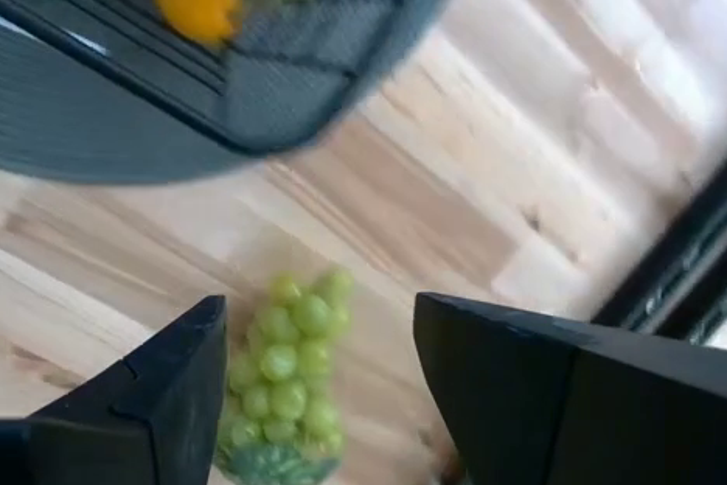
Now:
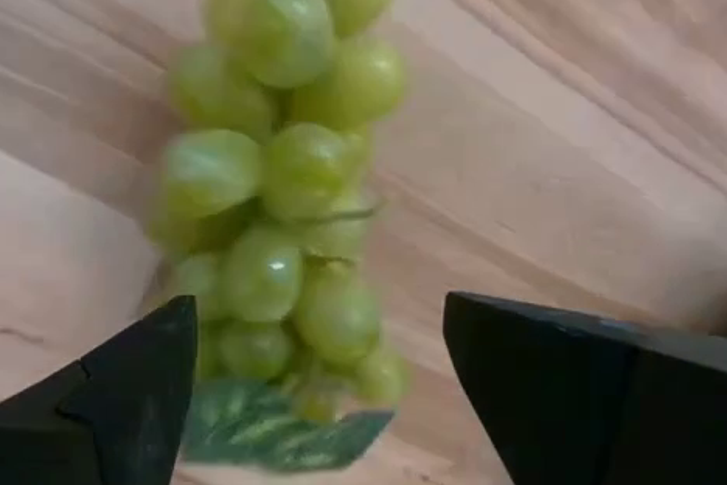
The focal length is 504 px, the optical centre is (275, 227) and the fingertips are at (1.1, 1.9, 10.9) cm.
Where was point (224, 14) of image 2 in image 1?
[282, 289]
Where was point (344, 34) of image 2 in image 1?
[329, 304]
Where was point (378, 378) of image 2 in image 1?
[335, 442]
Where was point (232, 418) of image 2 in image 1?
[273, 463]
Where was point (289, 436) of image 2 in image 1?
[296, 469]
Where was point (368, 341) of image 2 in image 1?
[332, 426]
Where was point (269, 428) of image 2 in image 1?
[288, 466]
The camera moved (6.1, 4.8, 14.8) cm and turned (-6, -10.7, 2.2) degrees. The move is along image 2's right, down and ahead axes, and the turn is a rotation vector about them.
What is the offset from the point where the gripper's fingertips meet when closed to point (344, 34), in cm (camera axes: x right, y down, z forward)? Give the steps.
In image 1: (329, 304)
Lens distortion: small
Corrected for the turn = (329, 304) rotated by (6, 10.7, -2.2) degrees = (428, 248)
Parallax in y = 248 - 34 = 214 px
Pixels from centre = 248 - 227 = 21 px
Depth = (focal length · move down - pixels from centre · move ahead) / parallax = (504 · 4.8 - 21 · 14.8) / 214 = (2419.2 - 310.8) / 214 = 2108.4 / 214 = 9.9 cm
Right of the camera = (x - centre x) · depth / focal length = (344 - 275) · 9.9 / 504 = 1.4 cm
Down from the camera = (y - centre y) · depth / focal length = (34 - 227) · 9.9 / 504 = -3.8 cm
Offset = (right, down, depth) - fingertips = (1.4, -3.8, 9.9) - (1.1, 1.9, 10.9) = (0.3, -5.7, -1.0) cm
If I closed now, would that point be between the fingertips? no
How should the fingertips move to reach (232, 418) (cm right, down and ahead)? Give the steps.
In image 1: (273, 463)
Lens distortion: small
Corrected for the turn = (273, 463) rotated by (6, 10.7, -2.2) degrees = (374, 403)
Parallax in x = 374 - 232 = 142 px
Pixels from centre = 374 - 275 = 99 px
Depth = (focal length · move right - pixels from centre · move ahead) / parallax = (504 · 6.1 - 99 · 14.8) / 142 = (3074.4 - 1465.2) / 142 = 1609.2 / 142 = 11.3 cm
Right of the camera = (x - centre x) · depth / focal length = (232 - 275) · 11.3 / 504 = -1.0 cm
Down from the camera = (y - centre y) · depth / focal length = (418 - 227) · 11.3 / 504 = 4.3 cm
Offset = (right, down, depth) - fingertips = (-1.0, 4.3, 11.3) - (1.1, 1.9, 10.9) = (-2.1, 2.4, 0.4) cm
If I closed now, would that point be between the fingertips? no
